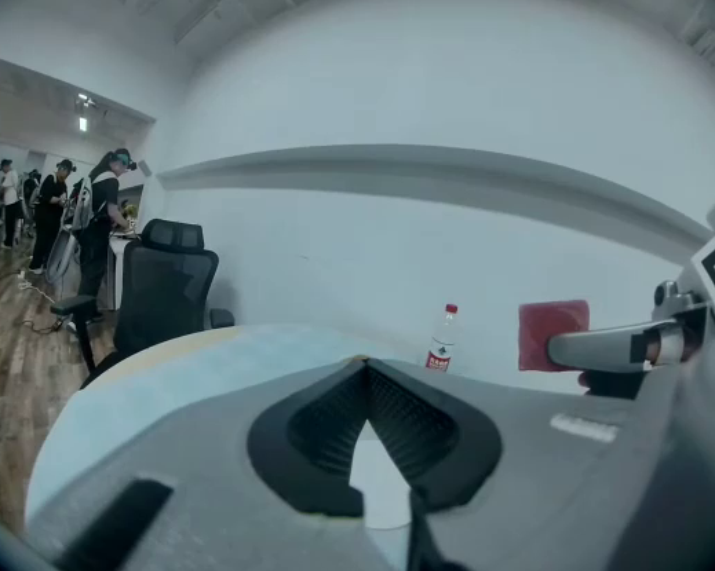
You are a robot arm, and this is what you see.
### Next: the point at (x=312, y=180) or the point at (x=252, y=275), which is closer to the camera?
The point at (x=312, y=180)

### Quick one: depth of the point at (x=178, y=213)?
60.5 inches

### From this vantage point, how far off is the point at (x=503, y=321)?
27.3 inches

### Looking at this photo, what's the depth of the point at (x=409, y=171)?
30.6 inches

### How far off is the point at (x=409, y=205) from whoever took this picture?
31.2 inches

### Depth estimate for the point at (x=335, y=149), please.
29.9 inches

